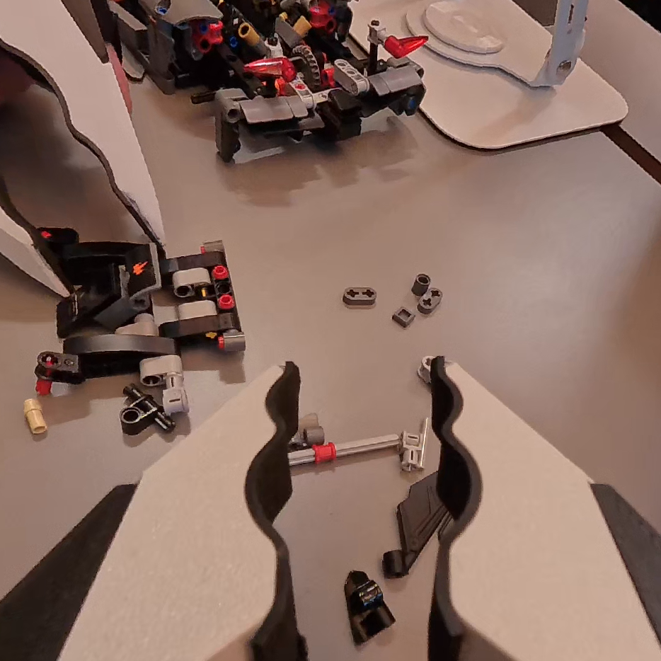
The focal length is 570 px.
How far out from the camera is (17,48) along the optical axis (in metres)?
0.221

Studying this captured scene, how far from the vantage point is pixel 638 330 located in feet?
0.943

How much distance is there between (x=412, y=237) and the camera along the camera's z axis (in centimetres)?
30.5

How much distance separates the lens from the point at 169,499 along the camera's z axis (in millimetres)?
88

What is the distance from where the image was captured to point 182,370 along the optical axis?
23.0 cm

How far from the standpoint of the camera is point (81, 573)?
0.244 ft

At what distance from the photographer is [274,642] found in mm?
67

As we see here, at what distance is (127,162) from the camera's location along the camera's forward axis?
23.4 centimetres
